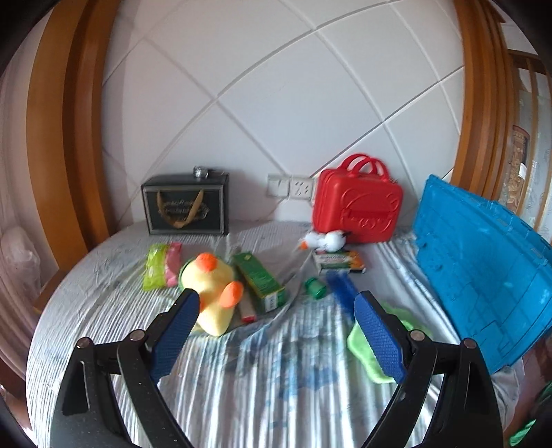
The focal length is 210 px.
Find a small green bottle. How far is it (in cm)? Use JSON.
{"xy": [316, 287], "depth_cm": 45.1}
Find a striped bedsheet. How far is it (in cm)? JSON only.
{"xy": [269, 379], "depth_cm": 28.9}
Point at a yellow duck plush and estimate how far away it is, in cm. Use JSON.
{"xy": [210, 289], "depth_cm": 35.8}
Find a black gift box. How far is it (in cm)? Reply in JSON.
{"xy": [186, 206], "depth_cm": 59.4}
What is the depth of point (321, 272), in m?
0.538
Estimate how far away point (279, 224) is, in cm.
76.0
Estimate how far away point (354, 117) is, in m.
0.617
